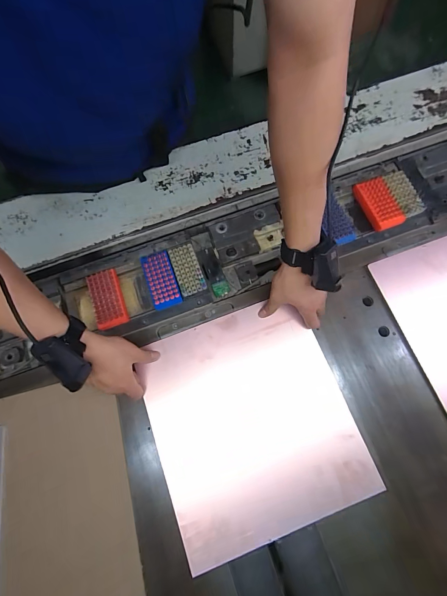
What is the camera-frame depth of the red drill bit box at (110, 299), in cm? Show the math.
Edges: (99, 271), (114, 327)
Actual size across the view ≈ 11.0 cm
Apparent size = √((114 - 99)² + (327 - 271)²) = 58 px
Focal length ≈ 290 px
Depth = focal length · actual size / apparent size = 290 · 11.0 / 58 = 55.0 cm
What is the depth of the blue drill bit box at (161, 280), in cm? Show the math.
Edges: (152, 253), (169, 306)
Actual size across the view ≈ 10.9 cm
Apparent size = √((169 - 152)² + (306 - 253)²) = 56 px
Depth = focal length · actual size / apparent size = 290 · 10.9 / 56 = 56.4 cm
